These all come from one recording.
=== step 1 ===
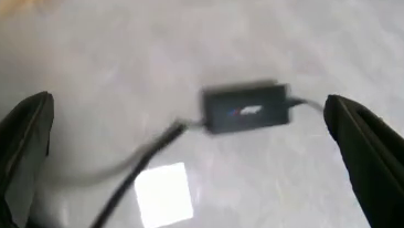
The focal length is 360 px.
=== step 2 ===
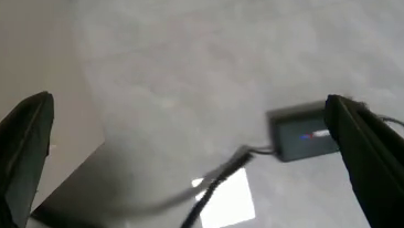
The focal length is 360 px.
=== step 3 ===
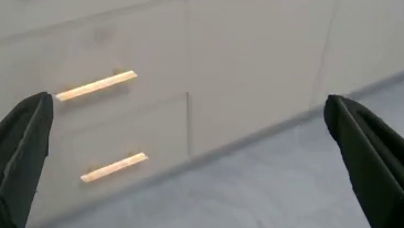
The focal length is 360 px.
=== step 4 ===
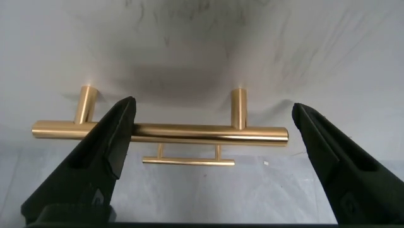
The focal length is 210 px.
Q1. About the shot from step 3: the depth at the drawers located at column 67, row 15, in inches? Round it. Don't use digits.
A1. twenty-two inches

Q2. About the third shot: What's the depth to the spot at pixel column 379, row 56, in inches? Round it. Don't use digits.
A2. forty-eight inches

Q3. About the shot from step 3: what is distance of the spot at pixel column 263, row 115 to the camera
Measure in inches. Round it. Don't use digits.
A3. forty-two inches

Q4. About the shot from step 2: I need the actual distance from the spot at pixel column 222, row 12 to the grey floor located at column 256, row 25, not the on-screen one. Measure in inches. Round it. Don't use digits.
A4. three inches

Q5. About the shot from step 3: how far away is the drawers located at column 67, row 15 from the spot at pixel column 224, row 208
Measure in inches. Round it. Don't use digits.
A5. twenty-four inches

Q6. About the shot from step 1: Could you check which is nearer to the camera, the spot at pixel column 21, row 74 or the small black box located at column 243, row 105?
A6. the spot at pixel column 21, row 74

